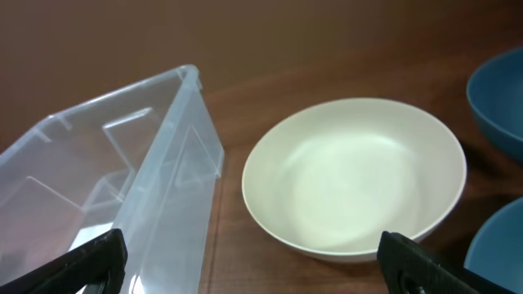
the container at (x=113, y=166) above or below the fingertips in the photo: Above
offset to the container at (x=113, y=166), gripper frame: Left 25.5 cm / down 15.0 cm / forward 32.8 cm
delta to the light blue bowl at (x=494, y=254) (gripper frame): Right 15.1 cm / down 6.3 cm / forward 5.4 cm
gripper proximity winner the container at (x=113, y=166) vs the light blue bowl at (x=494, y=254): The light blue bowl
